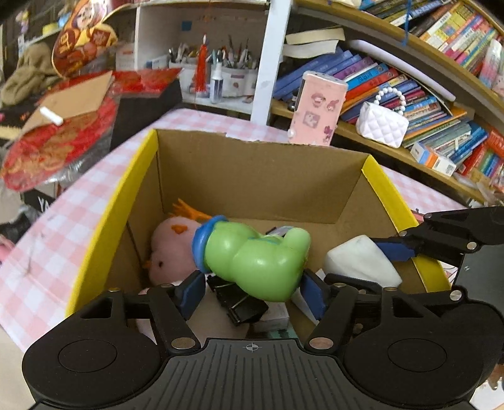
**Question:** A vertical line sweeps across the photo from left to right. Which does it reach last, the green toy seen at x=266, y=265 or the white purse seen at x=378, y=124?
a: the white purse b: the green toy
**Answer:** a

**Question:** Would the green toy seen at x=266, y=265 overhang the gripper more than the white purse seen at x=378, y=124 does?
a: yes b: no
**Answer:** b

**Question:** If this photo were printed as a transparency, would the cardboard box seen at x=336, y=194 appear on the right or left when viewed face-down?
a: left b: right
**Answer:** a

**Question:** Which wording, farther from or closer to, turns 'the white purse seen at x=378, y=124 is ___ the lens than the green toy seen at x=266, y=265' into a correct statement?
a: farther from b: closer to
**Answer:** a

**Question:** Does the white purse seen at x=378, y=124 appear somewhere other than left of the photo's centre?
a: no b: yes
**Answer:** b

